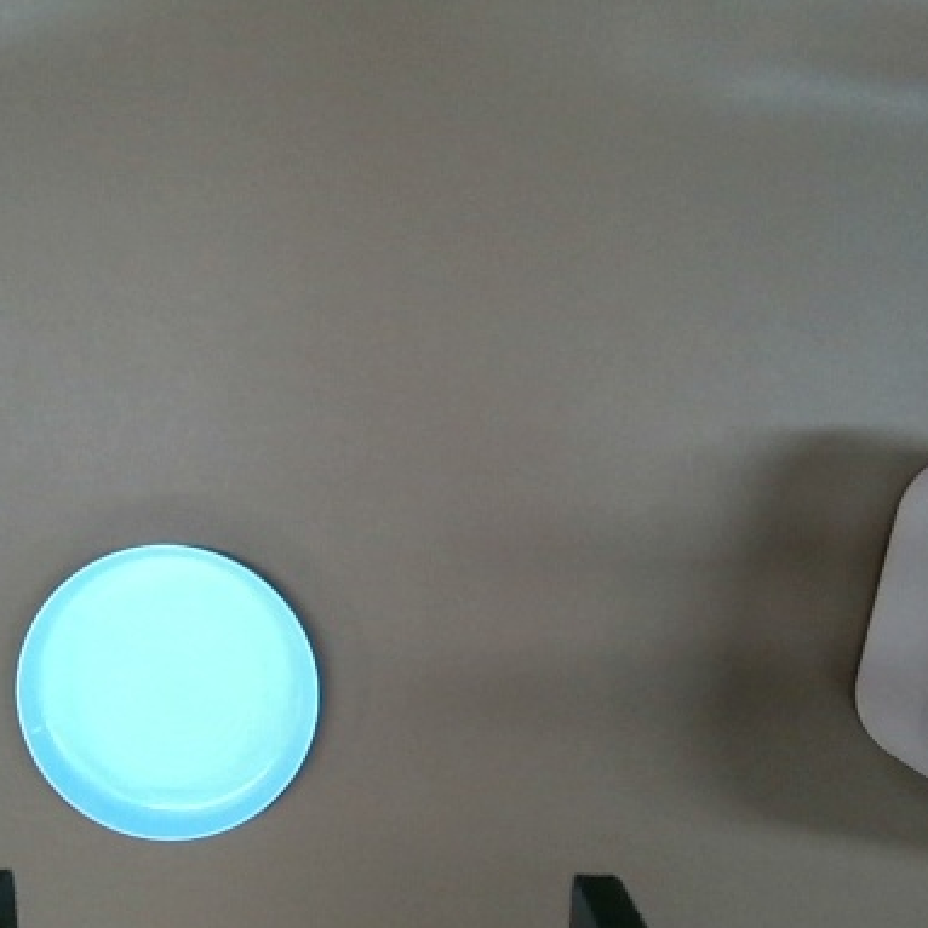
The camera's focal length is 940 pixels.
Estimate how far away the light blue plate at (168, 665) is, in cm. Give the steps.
Actual size ≈ 18.7 cm
Edge pixels: (18, 692), (318, 692)
Size in pixels = 318 − 18 = 300 px
Distance from the camera = focal length × actual size ÷ size in pixels = 940 × 18.7 ÷ 300 = 58.6 cm
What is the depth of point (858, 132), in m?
0.558
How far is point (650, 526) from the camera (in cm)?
58.6
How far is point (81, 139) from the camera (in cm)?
55.8
